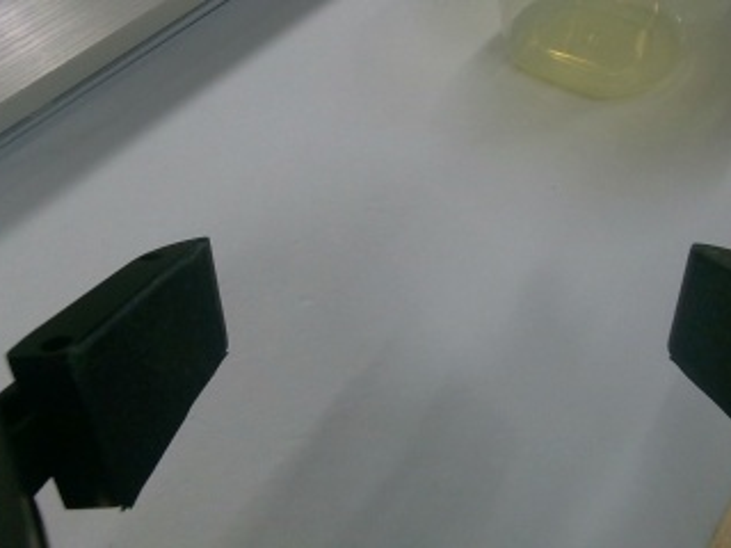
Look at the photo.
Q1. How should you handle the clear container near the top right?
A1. Grip it gently by its sides and keep it upright, in case the yellowish contents are liquid.

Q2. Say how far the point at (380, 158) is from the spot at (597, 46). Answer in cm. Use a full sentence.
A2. From the point at (380, 158) to the spot at (597, 46) it is 10.7 centimetres.

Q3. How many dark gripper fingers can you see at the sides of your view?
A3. Two

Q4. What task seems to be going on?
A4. Unclear; the open gripper is over a bare surface

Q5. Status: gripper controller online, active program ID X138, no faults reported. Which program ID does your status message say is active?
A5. The active program ID is X138.

